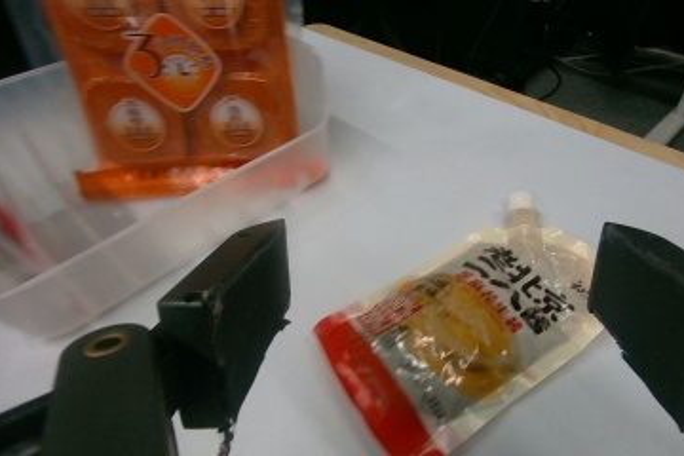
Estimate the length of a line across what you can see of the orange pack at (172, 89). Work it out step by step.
Real size ≈ 14.1 cm
Opposite edges: (82, 101), (290, 75)
Size in the image = √((290 − 82)² + (101 − 75)²) = 210 px
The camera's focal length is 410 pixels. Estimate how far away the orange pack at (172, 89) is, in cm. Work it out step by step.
Distance from the camera = focal length × real size / size in the image = 410 × 14.1 / 210 = 27.5 cm
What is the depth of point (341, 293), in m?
0.249
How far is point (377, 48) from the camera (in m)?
0.527
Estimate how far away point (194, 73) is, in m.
0.277
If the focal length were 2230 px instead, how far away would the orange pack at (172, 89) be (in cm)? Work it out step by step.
Distance from the camera = focal length × real size / size in the image = 2230 × 14.1 / 210 = 149.7 cm
